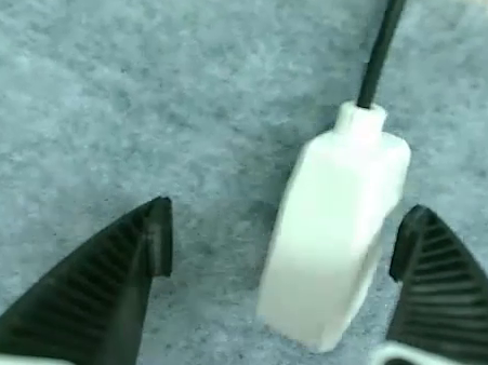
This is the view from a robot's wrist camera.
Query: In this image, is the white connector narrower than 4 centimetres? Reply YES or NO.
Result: YES
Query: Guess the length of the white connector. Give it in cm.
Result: 6.2
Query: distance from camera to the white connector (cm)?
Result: 11.4
